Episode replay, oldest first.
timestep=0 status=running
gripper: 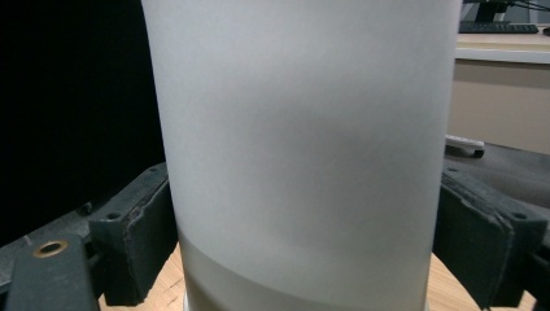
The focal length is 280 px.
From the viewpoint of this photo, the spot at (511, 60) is 104cm away.
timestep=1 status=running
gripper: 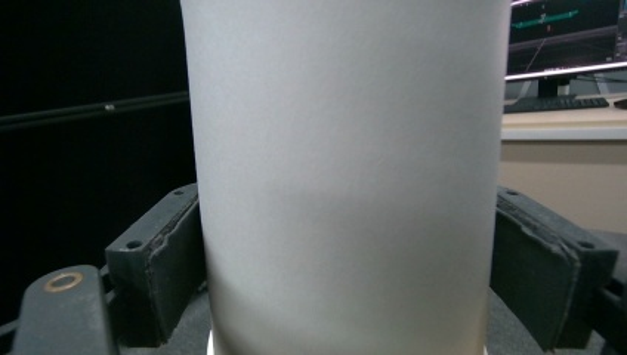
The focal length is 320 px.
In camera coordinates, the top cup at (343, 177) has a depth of 6cm.
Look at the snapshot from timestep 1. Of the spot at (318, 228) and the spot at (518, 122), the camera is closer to the spot at (318, 228).
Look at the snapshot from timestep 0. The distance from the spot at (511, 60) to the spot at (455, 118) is 30cm.
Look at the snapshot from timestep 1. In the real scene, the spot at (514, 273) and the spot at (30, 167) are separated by 129cm, point to point.
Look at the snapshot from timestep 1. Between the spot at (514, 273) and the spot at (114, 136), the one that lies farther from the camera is the spot at (114, 136).
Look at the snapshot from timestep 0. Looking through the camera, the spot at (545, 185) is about 138cm away.
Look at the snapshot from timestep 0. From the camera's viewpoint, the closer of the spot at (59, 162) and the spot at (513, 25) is the spot at (59, 162).
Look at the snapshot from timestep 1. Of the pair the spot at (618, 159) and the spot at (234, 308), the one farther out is the spot at (618, 159).
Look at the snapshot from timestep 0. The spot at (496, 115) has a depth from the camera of 116cm.
